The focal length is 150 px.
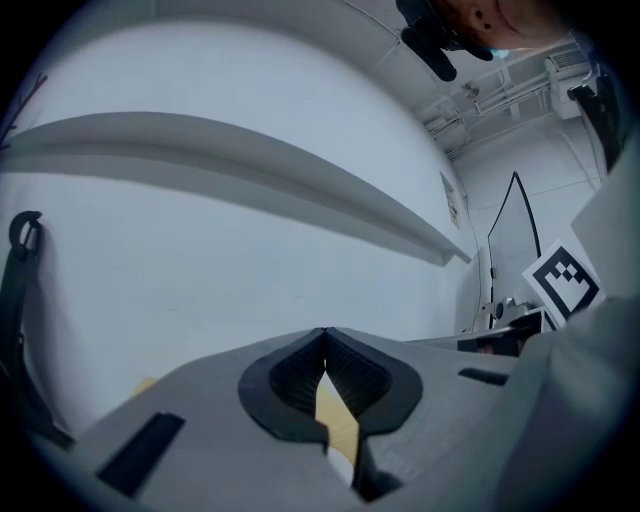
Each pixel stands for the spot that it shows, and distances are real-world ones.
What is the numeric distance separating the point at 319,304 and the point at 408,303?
58.4 cm

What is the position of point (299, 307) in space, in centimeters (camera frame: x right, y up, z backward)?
(-6.9, -17.4, -48.1)

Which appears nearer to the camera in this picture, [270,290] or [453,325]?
[270,290]

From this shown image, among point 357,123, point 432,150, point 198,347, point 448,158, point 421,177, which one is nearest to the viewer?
point 198,347

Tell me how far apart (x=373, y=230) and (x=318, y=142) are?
45.2 centimetres

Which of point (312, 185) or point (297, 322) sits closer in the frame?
point (297, 322)

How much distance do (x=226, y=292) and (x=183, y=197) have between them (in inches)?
12.37

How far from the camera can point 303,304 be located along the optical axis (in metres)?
0.489

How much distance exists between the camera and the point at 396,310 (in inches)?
28.20

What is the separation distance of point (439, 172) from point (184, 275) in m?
1.807

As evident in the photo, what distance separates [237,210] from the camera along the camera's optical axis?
0.419m

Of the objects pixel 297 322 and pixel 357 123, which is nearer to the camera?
pixel 297 322

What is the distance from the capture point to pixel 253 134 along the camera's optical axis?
0.320m

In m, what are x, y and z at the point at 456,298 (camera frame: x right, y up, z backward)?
(1.137, -0.364, -0.983)

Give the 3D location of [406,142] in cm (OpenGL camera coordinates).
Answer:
(56.5, 74.0, -77.5)

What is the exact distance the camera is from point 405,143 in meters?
0.760

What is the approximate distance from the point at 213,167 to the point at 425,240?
1.244 metres

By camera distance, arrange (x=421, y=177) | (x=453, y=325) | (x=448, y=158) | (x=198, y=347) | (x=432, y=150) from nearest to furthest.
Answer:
1. (x=198, y=347)
2. (x=421, y=177)
3. (x=453, y=325)
4. (x=432, y=150)
5. (x=448, y=158)

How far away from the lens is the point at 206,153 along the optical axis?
36.8 centimetres

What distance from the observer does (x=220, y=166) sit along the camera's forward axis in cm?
39.8

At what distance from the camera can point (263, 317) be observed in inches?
16.67

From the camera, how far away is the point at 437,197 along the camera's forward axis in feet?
2.836

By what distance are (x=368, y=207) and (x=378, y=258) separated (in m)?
0.243
